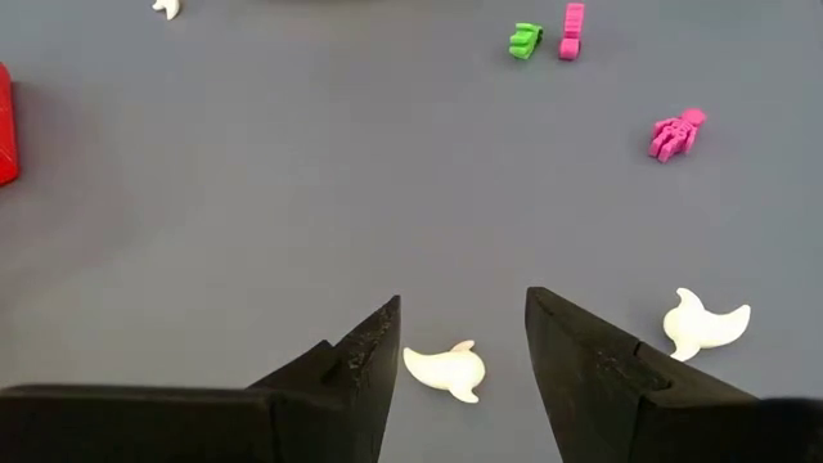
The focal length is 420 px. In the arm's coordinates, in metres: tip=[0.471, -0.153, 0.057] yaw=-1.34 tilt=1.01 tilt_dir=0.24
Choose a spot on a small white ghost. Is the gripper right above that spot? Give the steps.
Small white ghost: pixel (448, 368)
Spot straight below the gripper: (448, 373)
Error right in the picture ≈ -0.001 m
Error up in the picture ≈ 0.002 m
Picture right, in the arm's axes = (cos(yaw), sin(yaw)) = (cos(-1.34), sin(-1.34)) = (0.229, -0.973)
Picture up, in the arm's axes = (-sin(yaw), cos(yaw)) = (0.973, 0.229)
Move = error right × picture right + error up × picture up = -0.001 × (0.229, -0.973) + 0.002 × (0.973, 0.229) = (0.002, 0.001) m
Goal = tip + move = (0.471, -0.153) + (0.002, 0.001) = (0.473, -0.152) m
Length of the move = √(0.002² + 0.001²) = 0.002 m
Lined up (within 0.02 m)? 0.002 < 0.02, so yes
